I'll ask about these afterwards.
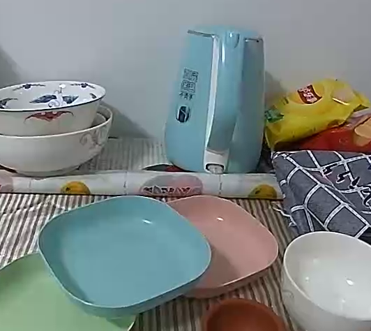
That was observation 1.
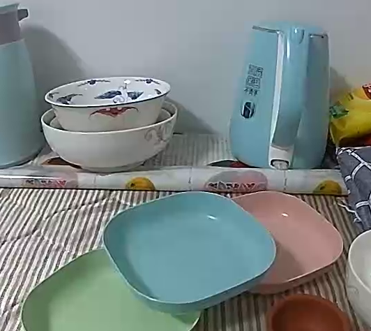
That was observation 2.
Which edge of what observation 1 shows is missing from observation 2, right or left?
right

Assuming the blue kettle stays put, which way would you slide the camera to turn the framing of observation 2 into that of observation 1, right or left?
right

